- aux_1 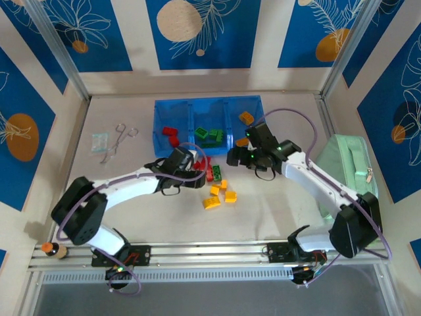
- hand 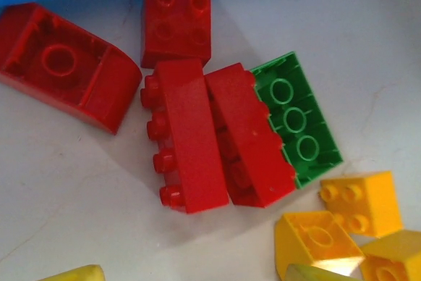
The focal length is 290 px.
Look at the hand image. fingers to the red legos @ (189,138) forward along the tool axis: 0.041 meters
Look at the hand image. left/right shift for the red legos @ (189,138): 0.002 meters left
